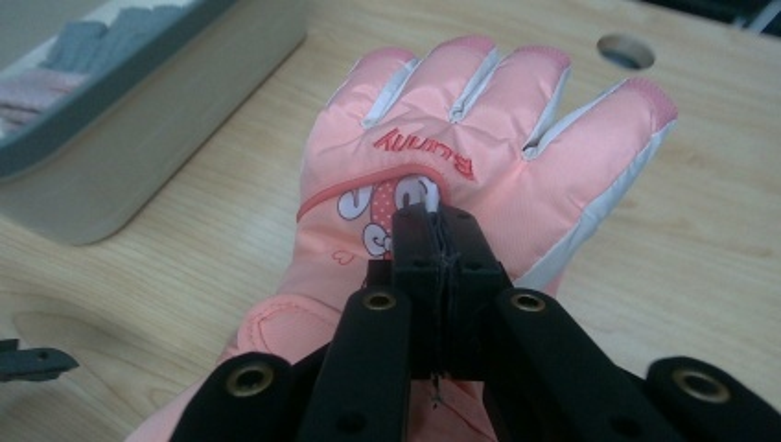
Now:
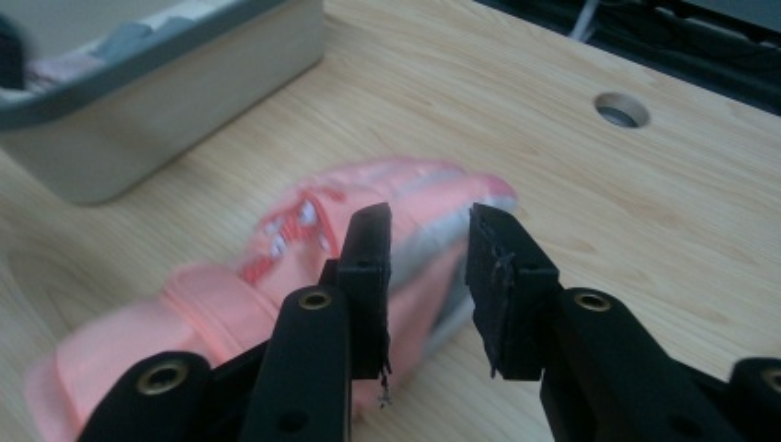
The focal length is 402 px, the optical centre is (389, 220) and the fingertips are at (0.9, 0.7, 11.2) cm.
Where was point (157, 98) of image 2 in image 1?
[149, 110]
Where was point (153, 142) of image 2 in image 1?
[151, 161]
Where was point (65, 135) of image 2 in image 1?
[57, 172]
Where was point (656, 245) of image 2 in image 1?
[691, 189]
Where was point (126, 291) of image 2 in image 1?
[162, 335]
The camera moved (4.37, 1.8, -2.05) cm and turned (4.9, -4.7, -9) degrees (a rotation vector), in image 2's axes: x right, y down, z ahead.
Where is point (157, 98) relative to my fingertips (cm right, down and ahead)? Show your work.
Same point in image 1: (149, 110)
Lens distortion: small
Without the rotation = (149, 110) rotated by (-4.9, 4.7, 9) degrees = (212, 119)
Disparity in x = 212 - 157 = 55 px
Pixels from centre = 212 - 389 = -177 px
Depth = (focal length * move right - pixels from centre * move ahead) / disparity = (402 * 4.37 - (-177) * (-2.05)) / 55 = (1756.74 - 362.85) / 55 = 1393.89 / 55 = 25.3 cm
Right of the camera ≈ -14.8 cm
Down from the camera ≈ -7.7 cm
Offset = (right, down, depth) - fingertips = (-14.8, -7.7, 25.3) - (0.9, 0.7, 11.2) = (-15.7, -8.4, 14.1) cm
Is that point where the fingertips would close? no
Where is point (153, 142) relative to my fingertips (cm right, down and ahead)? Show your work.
Same point in image 1: (151, 161)
Lens distortion: small
Without the rotation = (151, 161) rotated by (-4.9, 4.7, 9) degrees = (205, 165)
Disparity in x = 205 - 153 = 52 px
Pixels from centre = 205 - 389 = -184 px
Depth = (focal length * move right - pixels from centre * move ahead) / disparity = (402 * 4.37 - (-184) * (-2.05)) / 52 = (1756.74 - 377.2) / 52 = 1379.54 / 52 = 26.5 cm
Right of the camera ≈ -15.7 cm
Down from the camera ≈ -5.2 cm
Offset = (right, down, depth) - fingertips = (-15.7, -5.2, 26.5) - (0.9, 0.7, 11.2) = (-16.6, -5.9, 15.3) cm
Is that point where the fingertips would close? no
